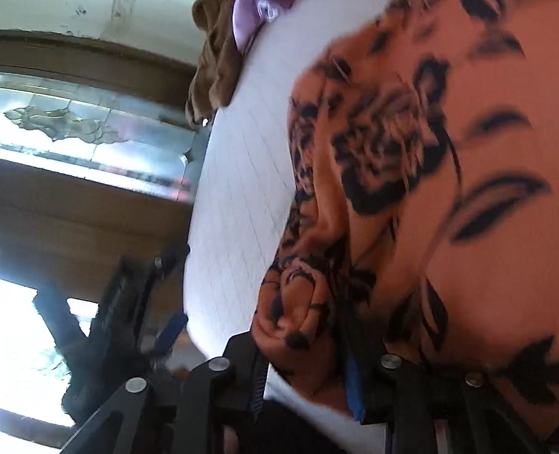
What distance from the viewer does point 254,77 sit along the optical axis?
1.651 feet

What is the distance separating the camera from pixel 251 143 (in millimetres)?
441

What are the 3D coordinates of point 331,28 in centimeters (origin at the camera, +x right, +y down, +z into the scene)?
(6.5, -26.9, 30.6)

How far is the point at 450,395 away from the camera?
0.06m

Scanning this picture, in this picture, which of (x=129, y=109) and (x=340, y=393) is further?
(x=129, y=109)

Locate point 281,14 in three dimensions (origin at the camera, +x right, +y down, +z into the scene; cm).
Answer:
(-0.6, -44.6, 46.8)

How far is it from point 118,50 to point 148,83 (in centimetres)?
19.3

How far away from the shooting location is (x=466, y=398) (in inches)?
2.20

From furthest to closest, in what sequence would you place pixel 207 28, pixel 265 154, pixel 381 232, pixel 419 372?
pixel 207 28 > pixel 265 154 > pixel 381 232 > pixel 419 372

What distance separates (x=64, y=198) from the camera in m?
0.76

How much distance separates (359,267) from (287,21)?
51.6 centimetres

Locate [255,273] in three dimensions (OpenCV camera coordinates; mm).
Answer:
(-30, 57, 344)

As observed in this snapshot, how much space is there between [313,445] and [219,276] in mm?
317

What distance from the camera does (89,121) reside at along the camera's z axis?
0.79 m

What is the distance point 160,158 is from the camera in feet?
3.00

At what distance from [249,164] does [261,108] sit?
10.0 cm

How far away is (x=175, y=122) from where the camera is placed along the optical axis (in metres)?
0.92

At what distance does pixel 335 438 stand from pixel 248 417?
0.17m

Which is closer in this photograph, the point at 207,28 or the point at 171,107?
the point at 207,28

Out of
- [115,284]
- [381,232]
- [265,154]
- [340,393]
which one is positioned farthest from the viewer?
[265,154]

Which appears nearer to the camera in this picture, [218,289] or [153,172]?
[218,289]

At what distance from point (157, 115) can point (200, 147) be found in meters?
0.21

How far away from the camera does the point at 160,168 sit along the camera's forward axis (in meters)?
0.92
